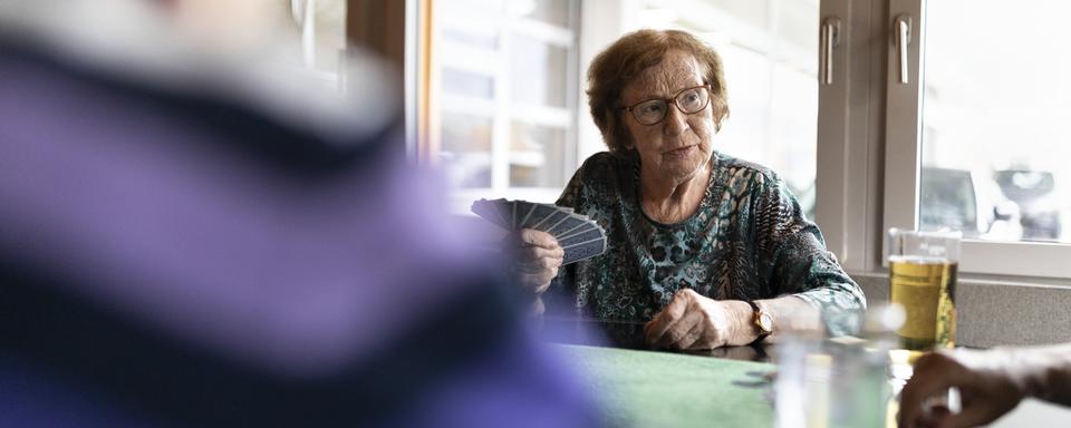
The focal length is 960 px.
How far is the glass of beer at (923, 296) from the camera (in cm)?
115.9
